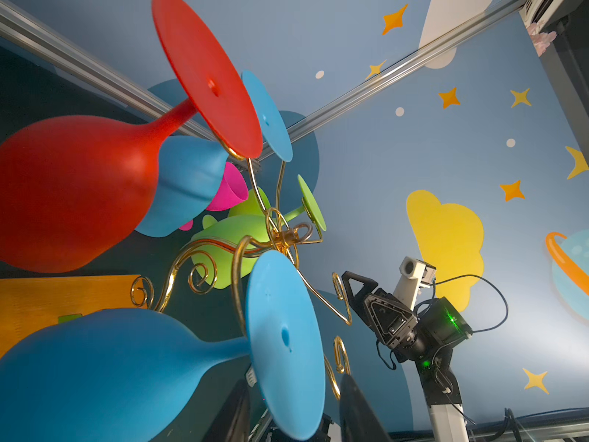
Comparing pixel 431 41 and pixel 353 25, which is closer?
pixel 353 25

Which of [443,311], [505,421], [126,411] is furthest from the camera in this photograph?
[505,421]

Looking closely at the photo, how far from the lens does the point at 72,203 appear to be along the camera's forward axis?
0.138 metres

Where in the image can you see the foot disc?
(283, 344)

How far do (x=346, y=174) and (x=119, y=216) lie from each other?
752 millimetres

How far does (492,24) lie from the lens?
73.0cm

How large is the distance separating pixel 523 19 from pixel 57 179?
1.040 m

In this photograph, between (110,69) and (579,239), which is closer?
(110,69)

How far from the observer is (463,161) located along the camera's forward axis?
2.410ft

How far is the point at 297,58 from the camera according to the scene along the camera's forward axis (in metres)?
0.618

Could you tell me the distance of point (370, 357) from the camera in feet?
2.574

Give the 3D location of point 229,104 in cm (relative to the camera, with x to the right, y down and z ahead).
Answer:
(-3.5, -5.7, 13.8)

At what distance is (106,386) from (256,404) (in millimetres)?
566

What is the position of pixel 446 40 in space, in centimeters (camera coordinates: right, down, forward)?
(42.2, -46.3, 74.2)

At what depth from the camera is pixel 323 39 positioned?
59.5 centimetres

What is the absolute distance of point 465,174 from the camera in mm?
730

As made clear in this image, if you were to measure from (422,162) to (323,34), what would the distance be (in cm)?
43.1

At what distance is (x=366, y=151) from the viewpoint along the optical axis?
822 millimetres
